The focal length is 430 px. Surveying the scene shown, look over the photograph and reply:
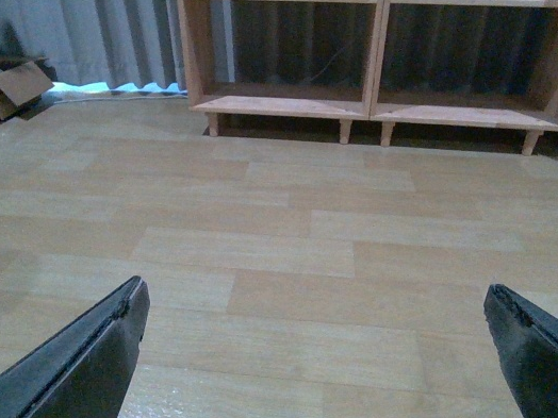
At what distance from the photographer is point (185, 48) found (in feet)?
4.285

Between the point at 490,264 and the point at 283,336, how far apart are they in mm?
491

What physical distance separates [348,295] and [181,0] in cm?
95.4

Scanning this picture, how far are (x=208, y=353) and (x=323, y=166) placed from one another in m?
0.745

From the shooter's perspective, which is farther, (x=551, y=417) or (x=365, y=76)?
(x=365, y=76)

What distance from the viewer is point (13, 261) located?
2.921 ft

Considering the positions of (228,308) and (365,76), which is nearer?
(228,308)

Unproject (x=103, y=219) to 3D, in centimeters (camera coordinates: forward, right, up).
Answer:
(102.6, -42.4, -2.6)

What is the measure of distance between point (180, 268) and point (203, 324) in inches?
6.59

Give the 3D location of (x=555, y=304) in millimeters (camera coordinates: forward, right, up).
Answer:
(816, 534, -185)

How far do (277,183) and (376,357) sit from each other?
2.010 feet

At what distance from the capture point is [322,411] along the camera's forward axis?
62.5cm

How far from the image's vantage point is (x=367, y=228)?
1024 millimetres

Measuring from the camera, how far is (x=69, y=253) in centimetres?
91.5

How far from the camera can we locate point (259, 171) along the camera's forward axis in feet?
4.139

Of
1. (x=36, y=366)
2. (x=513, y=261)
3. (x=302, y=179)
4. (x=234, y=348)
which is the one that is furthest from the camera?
(x=302, y=179)

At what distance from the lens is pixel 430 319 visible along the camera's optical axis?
2.552 feet

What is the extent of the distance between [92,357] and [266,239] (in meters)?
0.902

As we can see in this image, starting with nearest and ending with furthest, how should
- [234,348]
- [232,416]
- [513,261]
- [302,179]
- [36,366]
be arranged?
1. [36,366]
2. [232,416]
3. [234,348]
4. [513,261]
5. [302,179]

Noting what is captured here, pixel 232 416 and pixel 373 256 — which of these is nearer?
pixel 232 416

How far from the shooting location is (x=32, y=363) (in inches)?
2.73

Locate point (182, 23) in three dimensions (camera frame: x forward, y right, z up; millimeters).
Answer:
(1262, -288, 554)

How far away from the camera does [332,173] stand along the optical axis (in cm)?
126.1
